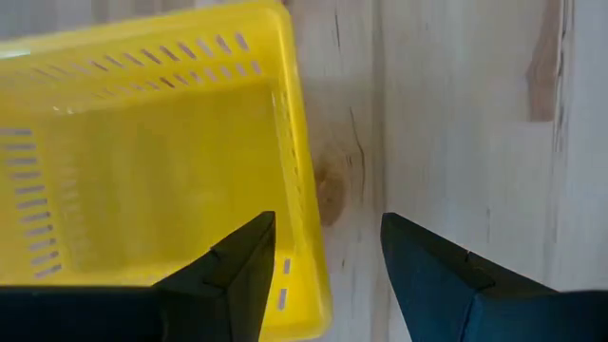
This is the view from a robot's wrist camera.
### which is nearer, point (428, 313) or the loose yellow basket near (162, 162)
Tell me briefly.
Point (428, 313) is nearer.

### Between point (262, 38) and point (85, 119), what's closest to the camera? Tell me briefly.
Point (262, 38), it seems.

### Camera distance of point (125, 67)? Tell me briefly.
Close to 12.6 cm.

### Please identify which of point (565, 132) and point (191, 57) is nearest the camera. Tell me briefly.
Point (191, 57) is in front.

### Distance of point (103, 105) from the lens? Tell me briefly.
The depth is 15.9 cm.

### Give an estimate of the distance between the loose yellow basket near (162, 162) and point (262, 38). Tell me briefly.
Close to 8.7 cm.

